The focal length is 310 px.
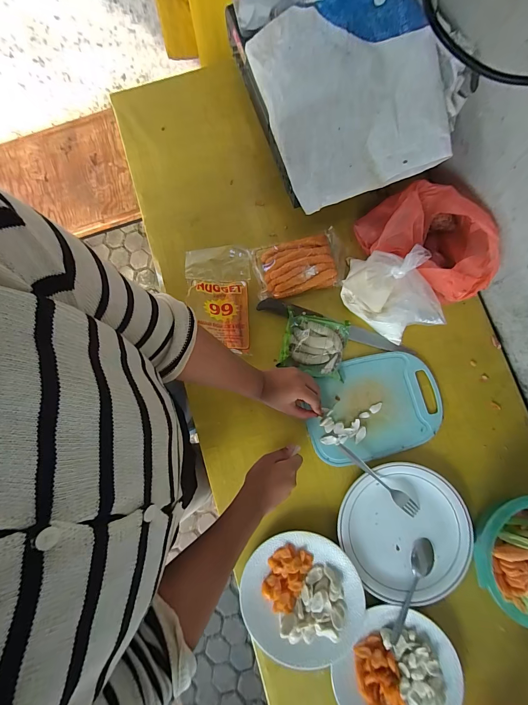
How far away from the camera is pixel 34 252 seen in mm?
208

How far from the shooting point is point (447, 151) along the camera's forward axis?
1.634ft

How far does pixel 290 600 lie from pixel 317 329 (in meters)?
0.468

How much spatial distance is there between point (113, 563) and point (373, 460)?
0.463 m

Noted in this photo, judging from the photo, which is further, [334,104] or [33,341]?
[334,104]

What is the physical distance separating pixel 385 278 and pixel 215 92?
22.35 inches

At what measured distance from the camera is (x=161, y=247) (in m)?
0.655

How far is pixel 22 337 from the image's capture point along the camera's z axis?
0.182 meters

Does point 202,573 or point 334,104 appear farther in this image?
point 334,104

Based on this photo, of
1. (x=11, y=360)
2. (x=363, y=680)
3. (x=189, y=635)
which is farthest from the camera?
(x=363, y=680)

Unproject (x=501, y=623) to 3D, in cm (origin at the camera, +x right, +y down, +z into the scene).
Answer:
(40.1, 45.6, 52.5)

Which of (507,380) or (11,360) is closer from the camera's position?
(11,360)

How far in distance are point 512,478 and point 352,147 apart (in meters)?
0.642

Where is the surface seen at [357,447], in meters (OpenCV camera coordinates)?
(0.171, 0.173, 0.570)

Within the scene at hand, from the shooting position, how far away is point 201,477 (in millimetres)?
776

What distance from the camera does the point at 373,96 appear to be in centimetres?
51.3

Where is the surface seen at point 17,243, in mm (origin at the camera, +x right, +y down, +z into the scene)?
(-156, -69, 197)

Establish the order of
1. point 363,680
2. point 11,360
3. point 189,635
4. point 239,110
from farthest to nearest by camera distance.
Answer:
point 239,110 > point 363,680 > point 189,635 > point 11,360

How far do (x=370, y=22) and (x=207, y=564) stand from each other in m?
0.849

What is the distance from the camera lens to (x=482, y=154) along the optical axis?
0.516m

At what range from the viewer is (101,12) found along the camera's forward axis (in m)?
0.847

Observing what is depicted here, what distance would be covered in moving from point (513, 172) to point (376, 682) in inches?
32.71

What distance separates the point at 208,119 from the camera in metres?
0.685
